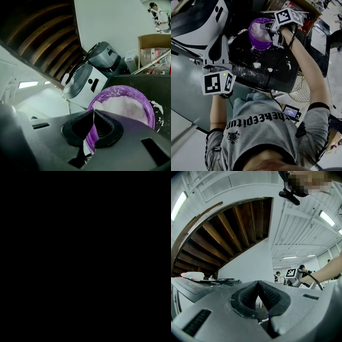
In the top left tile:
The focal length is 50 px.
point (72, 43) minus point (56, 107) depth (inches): -58.2
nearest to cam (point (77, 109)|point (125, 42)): point (125, 42)
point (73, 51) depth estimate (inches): 53.4
